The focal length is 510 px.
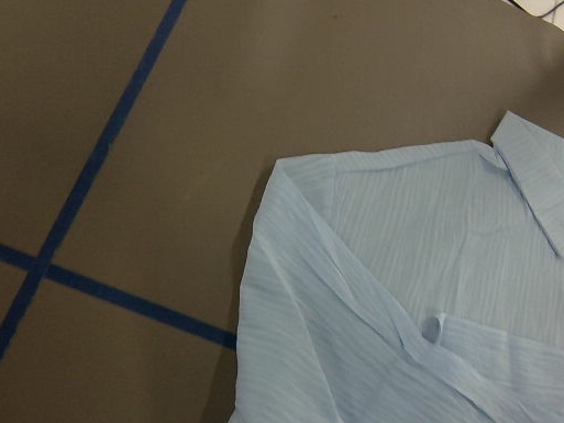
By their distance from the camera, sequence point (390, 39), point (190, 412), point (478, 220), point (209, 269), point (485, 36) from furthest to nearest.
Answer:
point (485, 36) > point (390, 39) > point (478, 220) > point (209, 269) > point (190, 412)

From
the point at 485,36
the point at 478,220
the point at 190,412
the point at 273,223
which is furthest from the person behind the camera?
the point at 485,36

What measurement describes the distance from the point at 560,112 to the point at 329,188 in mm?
264

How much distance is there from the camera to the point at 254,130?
0.398 m

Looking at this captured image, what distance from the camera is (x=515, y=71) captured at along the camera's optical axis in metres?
0.491

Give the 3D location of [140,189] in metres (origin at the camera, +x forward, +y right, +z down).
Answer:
(0.360, -0.098, -0.015)

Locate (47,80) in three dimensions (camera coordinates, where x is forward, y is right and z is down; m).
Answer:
(0.365, -0.162, -0.090)

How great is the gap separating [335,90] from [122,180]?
0.187 meters

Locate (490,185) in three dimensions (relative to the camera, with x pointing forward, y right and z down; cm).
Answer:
(44.5, 18.4, -2.3)

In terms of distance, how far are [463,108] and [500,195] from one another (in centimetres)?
8.6

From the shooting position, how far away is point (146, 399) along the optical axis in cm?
32.3

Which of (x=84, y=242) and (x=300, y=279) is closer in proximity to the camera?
(x=84, y=242)

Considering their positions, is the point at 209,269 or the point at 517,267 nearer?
the point at 209,269

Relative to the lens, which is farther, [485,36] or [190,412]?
[485,36]

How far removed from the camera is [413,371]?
37.6 cm

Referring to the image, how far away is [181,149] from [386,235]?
170mm

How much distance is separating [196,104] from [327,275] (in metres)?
0.161

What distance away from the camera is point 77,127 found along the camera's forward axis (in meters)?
0.361

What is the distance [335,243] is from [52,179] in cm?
20.3

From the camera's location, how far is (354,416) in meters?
0.351

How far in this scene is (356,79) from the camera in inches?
17.22

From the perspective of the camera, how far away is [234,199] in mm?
377

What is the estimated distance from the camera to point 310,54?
0.432m
